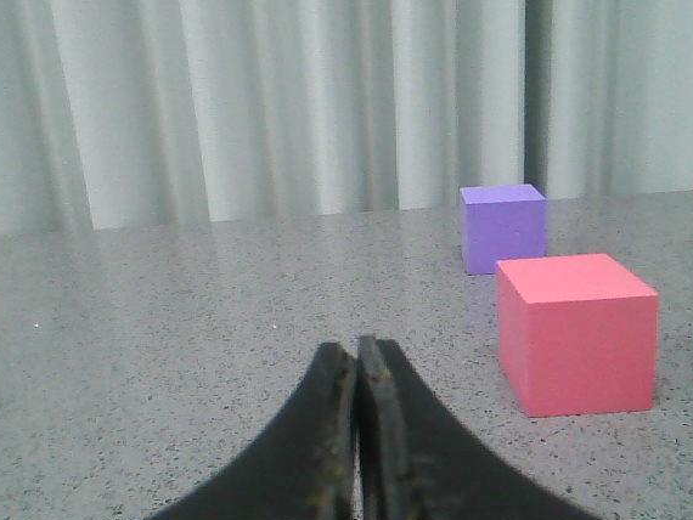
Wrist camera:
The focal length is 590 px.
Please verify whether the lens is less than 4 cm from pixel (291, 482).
no
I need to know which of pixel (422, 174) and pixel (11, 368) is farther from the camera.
pixel (422, 174)
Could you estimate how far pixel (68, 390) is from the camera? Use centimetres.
35.9
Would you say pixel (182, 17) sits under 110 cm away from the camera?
yes
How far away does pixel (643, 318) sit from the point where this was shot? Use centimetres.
27.5
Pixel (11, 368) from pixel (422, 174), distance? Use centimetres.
46.9
